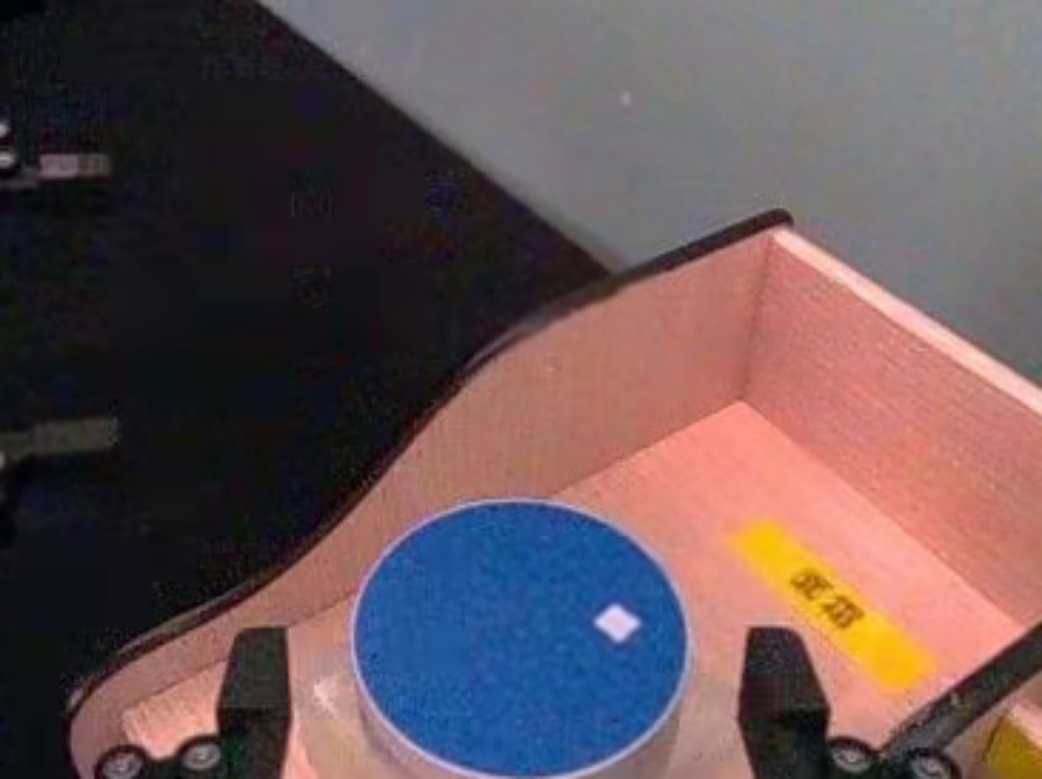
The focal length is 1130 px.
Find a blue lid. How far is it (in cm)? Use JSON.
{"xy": [518, 634], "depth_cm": 15.7}
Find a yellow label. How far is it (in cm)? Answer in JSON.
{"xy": [874, 643], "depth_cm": 23.7}
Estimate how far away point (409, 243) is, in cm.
50.4
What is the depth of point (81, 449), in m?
0.249
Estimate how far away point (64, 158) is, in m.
0.290
